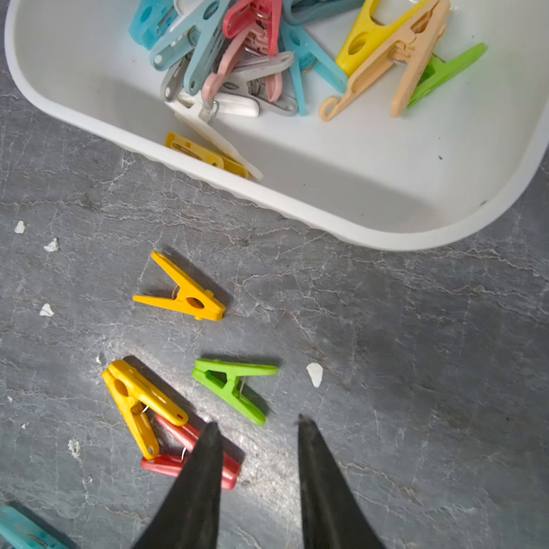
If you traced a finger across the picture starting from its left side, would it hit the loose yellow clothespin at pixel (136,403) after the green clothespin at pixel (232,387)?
No.

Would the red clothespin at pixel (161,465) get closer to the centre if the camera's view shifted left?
Yes.

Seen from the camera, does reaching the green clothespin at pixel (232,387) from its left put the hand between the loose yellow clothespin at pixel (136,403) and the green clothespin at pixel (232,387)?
Yes.

